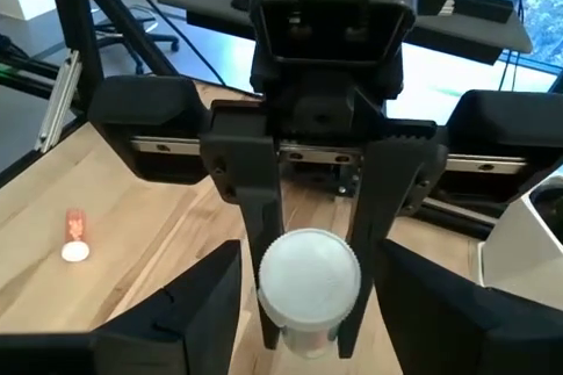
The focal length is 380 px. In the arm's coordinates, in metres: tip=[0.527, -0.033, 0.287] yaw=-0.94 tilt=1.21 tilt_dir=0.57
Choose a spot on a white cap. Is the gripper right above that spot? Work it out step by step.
White cap: pixel (310, 268)
Where the gripper would land: (314, 253)
Gap right in the picture ~ -0.003 m
Gap up in the picture ~ -0.011 m
Picture right, in the arm's axes = (cos(yaw), sin(yaw)) = (cos(-0.94), sin(-0.94)) = (0.590, -0.808)
Picture up, in the arm's axes = (-sin(yaw), cos(yaw)) = (0.808, 0.590)
Move = gap right * picture right + gap up * picture up = -0.003 * (0.590, -0.808) + (-0.011) * (0.808, 0.590) = (-0.011, -0.004) m
New position = tip + move = (0.527, -0.033) + (-0.011, -0.004) = (0.516, -0.037) m
Distance to move = sqrt((-0.011)**2 + (-0.004)**2) = 0.012 m
Lined up (within 0.02 m)? 0.012 < 0.02, so yes
